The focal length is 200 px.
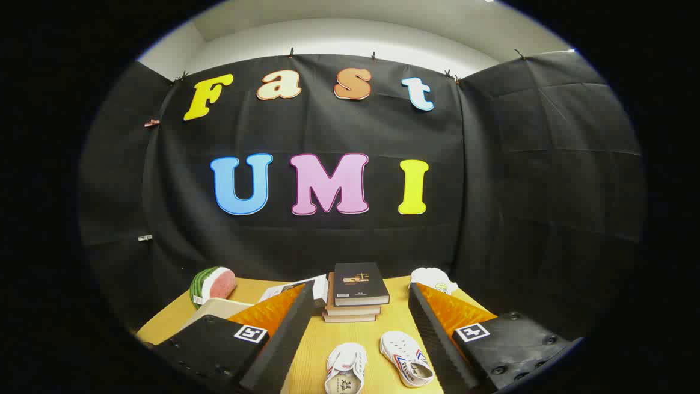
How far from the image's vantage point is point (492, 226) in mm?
845

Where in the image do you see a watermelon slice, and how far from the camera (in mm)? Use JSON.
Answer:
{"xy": [211, 284], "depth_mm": 498}

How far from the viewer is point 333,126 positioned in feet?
2.86

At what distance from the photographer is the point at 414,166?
94.7 centimetres

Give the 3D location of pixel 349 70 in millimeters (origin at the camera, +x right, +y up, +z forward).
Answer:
(-19, 789, 857)

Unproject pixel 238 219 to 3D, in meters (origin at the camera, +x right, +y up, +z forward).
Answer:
(-0.540, -0.119, 0.839)

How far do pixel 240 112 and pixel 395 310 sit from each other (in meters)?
1.20

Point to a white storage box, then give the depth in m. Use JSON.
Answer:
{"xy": [218, 308], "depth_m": 0.303}

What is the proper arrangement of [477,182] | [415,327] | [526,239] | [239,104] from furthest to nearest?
[477,182]
[239,104]
[526,239]
[415,327]

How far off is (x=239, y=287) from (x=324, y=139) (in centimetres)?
86.1

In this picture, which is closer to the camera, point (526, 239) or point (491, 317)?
point (491, 317)

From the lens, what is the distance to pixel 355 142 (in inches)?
35.27

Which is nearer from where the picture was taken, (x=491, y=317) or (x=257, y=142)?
(x=491, y=317)

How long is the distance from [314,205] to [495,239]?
95.4 centimetres

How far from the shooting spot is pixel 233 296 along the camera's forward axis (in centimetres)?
59.4

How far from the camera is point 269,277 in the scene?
858mm

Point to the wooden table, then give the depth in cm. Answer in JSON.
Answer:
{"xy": [389, 317], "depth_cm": 51.5}

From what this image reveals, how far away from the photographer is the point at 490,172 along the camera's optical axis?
0.87m

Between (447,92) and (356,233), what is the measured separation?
44.51 inches

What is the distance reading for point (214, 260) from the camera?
0.80 meters
